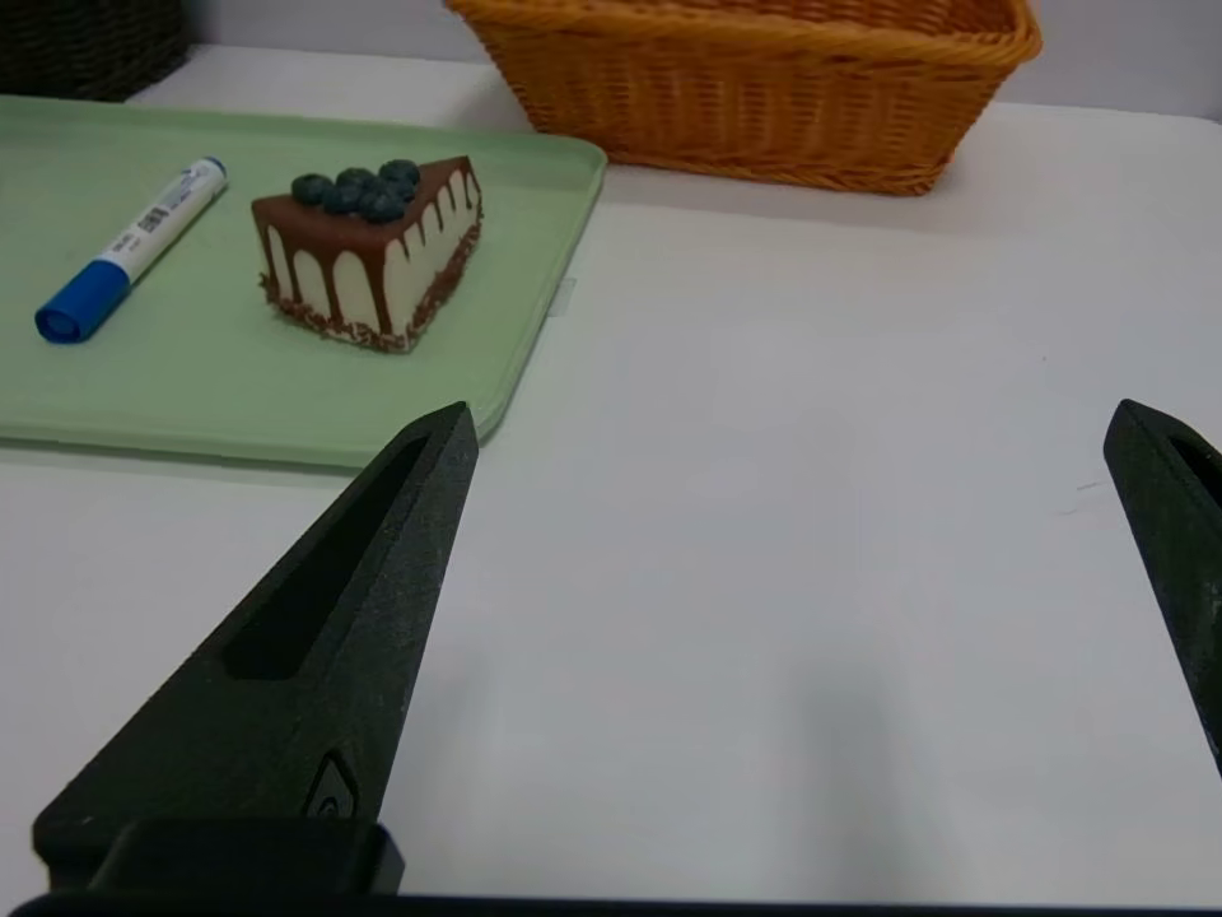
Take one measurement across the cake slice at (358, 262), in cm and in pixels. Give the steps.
Physical size ≈ 8.4 cm
Opposite edges: (265, 277), (474, 244)
Size in the image = sqrt((474 - 265)^2 + (277 - 244)^2) = 212 px
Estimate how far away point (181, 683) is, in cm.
7.1
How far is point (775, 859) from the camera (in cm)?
18.4
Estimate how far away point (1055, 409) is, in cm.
31.3
